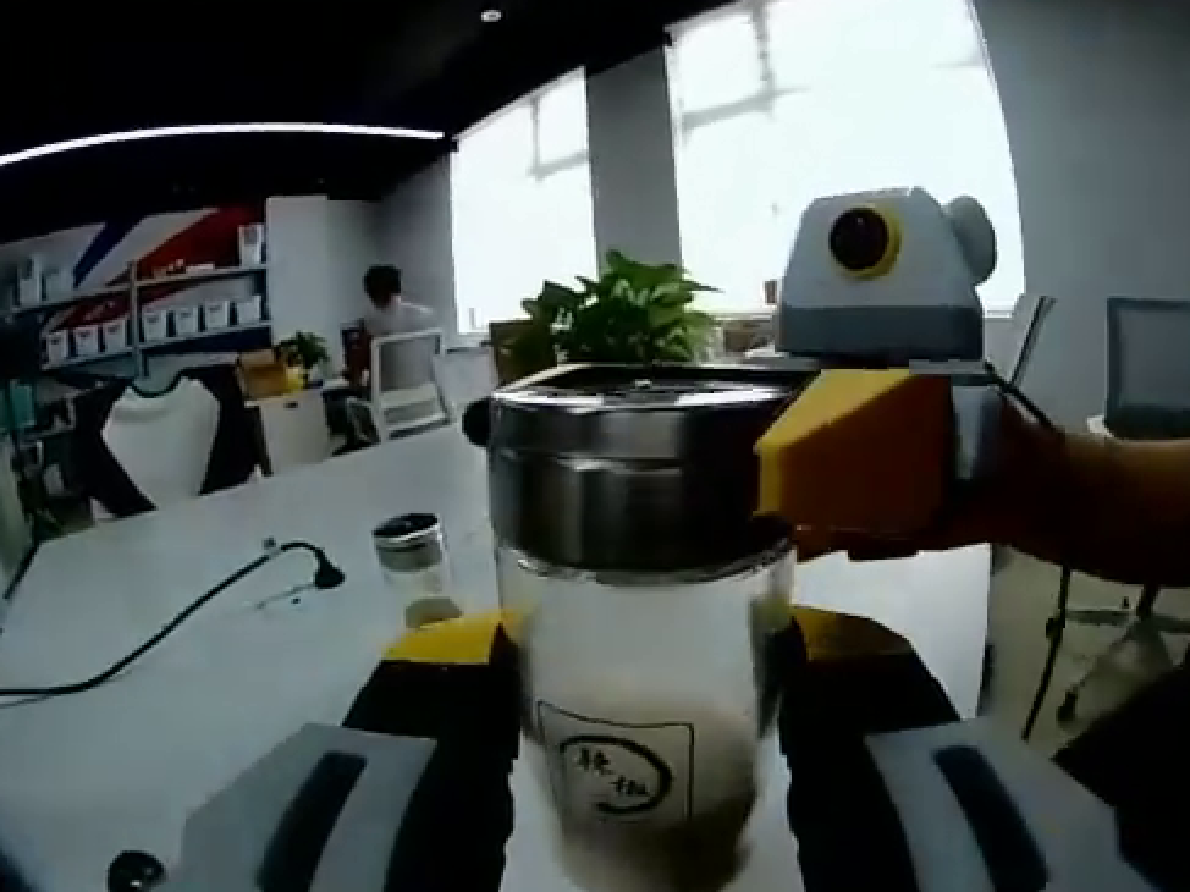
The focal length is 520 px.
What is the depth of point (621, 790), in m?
0.073
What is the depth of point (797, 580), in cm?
44.7
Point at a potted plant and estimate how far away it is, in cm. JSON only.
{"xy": [631, 314], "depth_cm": 92.4}
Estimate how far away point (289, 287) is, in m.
3.965
